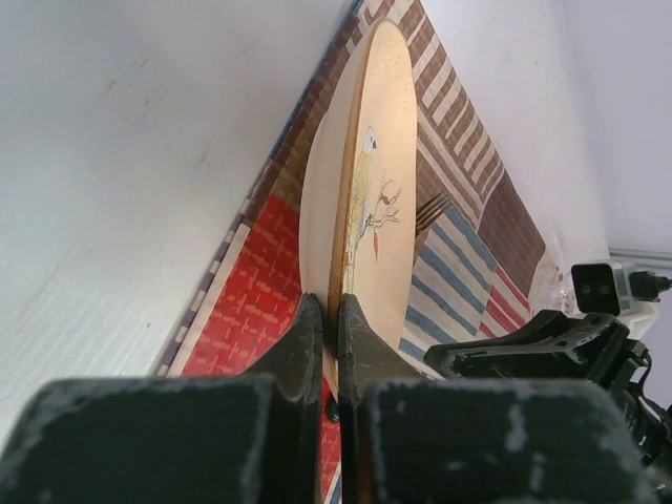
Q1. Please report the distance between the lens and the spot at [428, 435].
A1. 33 mm or so.

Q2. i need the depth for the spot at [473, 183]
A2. Roughly 401 mm from the viewpoint.

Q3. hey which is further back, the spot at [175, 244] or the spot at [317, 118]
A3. The spot at [317, 118], I'd say.

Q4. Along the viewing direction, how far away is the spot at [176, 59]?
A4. That's 186 mm.

